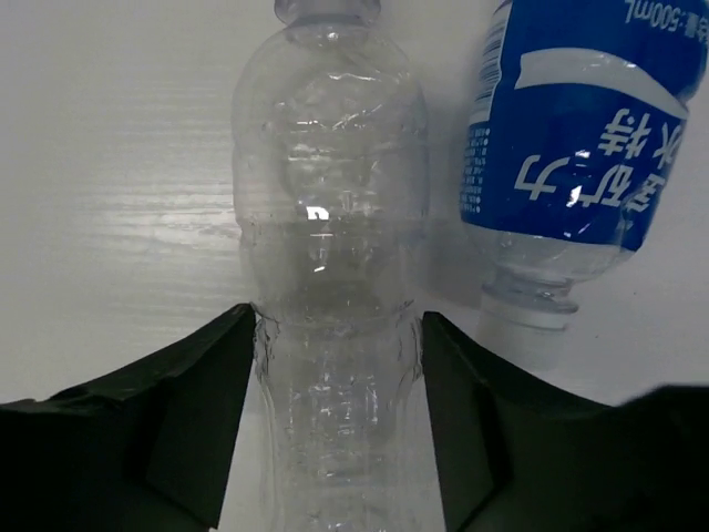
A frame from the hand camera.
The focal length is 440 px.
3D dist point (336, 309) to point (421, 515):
4.1 inches
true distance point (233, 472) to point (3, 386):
4.0 inches
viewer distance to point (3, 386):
7.1 inches
